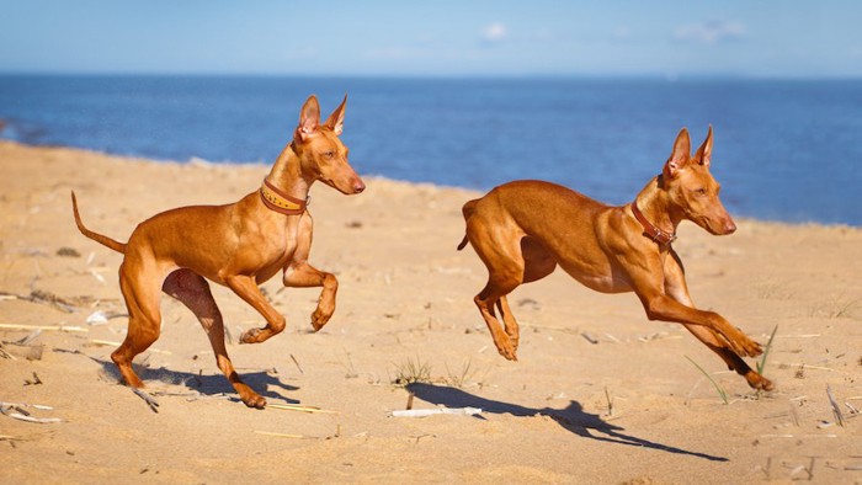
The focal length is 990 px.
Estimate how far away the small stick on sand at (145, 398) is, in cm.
629.5
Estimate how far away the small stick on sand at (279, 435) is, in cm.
607.0
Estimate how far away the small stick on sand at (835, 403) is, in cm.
596.5
